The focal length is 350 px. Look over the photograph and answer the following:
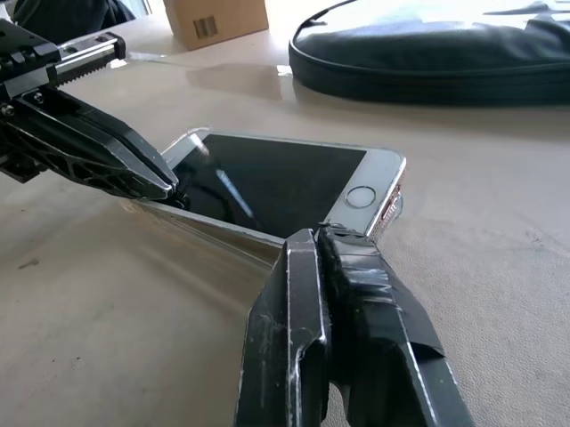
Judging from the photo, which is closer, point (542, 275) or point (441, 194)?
point (542, 275)

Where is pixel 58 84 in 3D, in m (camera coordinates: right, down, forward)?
(-0.100, -0.057, 0.157)

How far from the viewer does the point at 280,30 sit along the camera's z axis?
14.17 inches

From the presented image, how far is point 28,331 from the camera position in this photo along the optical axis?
11.9cm

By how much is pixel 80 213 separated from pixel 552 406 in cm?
18.4

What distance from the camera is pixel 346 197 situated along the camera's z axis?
126mm

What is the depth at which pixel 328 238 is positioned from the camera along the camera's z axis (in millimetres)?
87

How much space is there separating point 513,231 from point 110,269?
0.470ft

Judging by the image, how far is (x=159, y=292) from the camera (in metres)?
0.124

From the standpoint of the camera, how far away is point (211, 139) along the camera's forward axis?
0.564 ft

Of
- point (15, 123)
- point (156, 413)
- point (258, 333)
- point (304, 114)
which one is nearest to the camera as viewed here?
point (258, 333)

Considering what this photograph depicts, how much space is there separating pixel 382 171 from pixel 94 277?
11.5 cm

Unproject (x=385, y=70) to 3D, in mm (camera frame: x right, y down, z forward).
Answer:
(55, -75, 185)

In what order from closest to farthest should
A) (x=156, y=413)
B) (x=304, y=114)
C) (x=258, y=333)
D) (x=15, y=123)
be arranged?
(x=258, y=333) < (x=156, y=413) < (x=15, y=123) < (x=304, y=114)

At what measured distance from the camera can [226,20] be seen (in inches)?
14.62

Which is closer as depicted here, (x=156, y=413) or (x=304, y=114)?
(x=156, y=413)

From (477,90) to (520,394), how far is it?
14.3cm

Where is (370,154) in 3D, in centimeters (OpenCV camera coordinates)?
(3.4, -2.2, 13.5)

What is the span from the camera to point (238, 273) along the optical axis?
0.123 metres

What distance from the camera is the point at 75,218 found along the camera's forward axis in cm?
16.4

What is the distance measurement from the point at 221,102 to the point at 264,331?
208mm

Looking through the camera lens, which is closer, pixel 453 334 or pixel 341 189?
pixel 453 334

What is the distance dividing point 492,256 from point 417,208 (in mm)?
31
